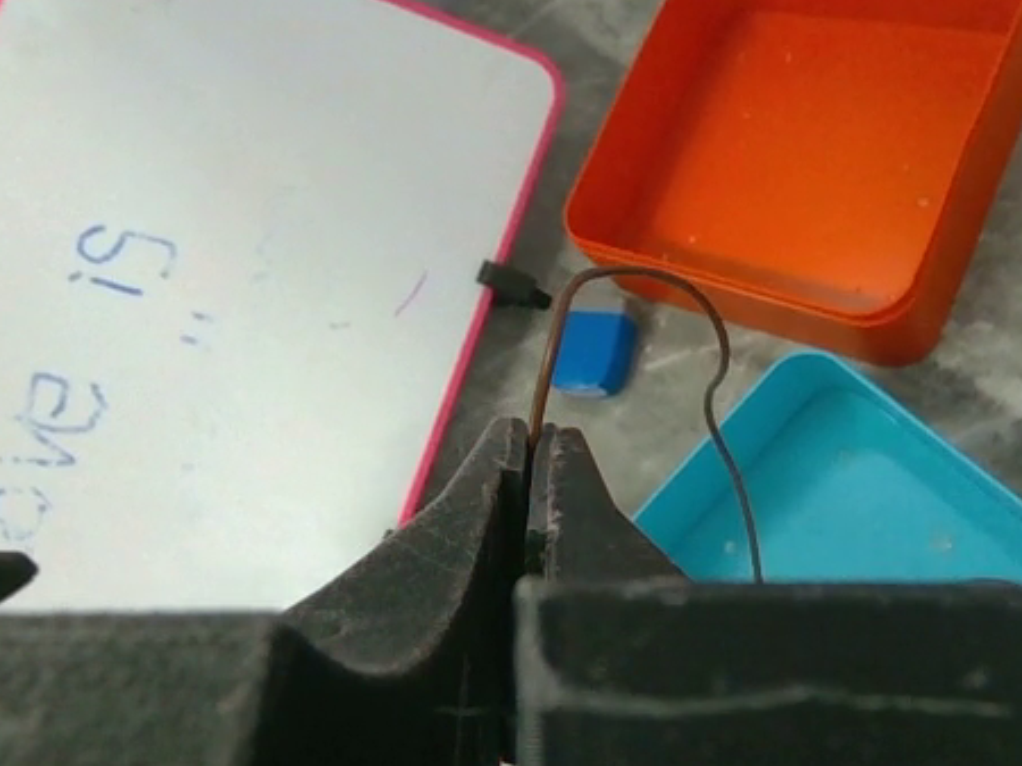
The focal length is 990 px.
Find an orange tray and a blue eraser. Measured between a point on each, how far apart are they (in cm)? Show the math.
Orange tray: pixel (791, 171), depth ≈ 51.6 cm
Blue eraser: pixel (598, 335), depth ≈ 50.9 cm
Offset across the image ≈ 13.3 cm
Depth offset = 51.6 - 50.9 = 0.7 cm
Straight-line distance = √(offset across the image² + depth offset²) = √(13.3² + 0.7²) = 13.3 cm
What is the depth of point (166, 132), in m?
0.516
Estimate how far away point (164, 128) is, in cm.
51.6
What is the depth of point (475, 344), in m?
0.533
